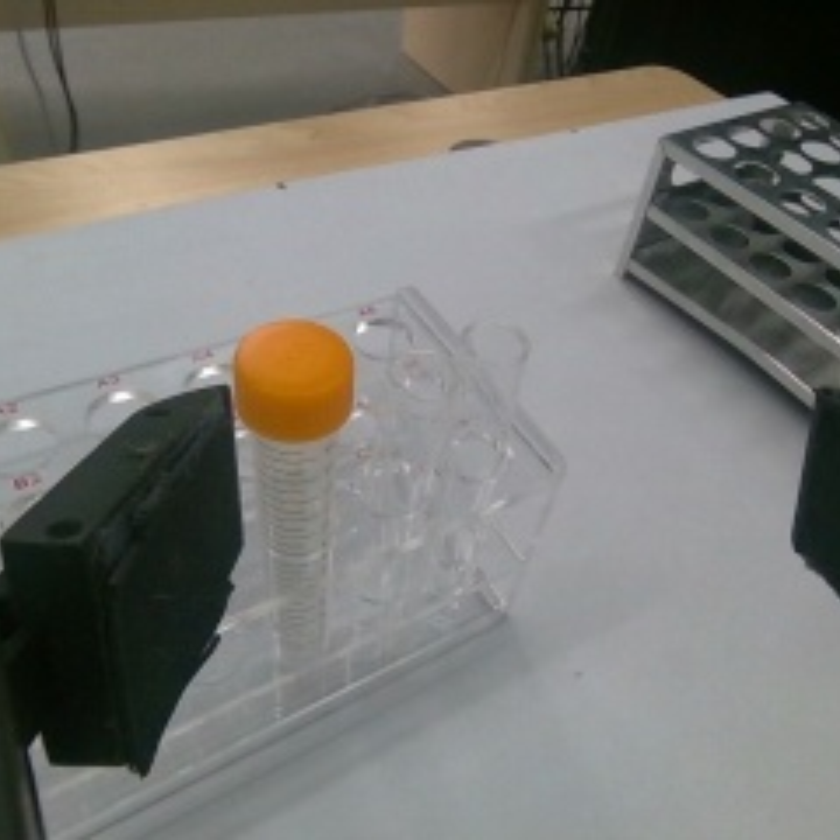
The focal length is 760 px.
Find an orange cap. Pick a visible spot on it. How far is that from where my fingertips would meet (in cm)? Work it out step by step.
Where the fingertips would meet: at (508, 433), depth ~ 11.2 cm
Orange cap: at (295, 358), depth ~ 13.0 cm
Forward = object depth - fingertip depth = 13.0 - 11.2 = 1.8 cm
Right of the fingertips ~ -3.5 cm
Down from the fingertips ~ -1.2 cm
Straight-line distance = sqrt(forward**2 + right**2 + down**2) = sqrt(1.8**2 + (-3.5)**2 + (-1.2)**2) = 4.1 cm
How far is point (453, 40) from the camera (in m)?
2.01
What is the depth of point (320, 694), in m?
0.21
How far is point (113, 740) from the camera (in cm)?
7.0
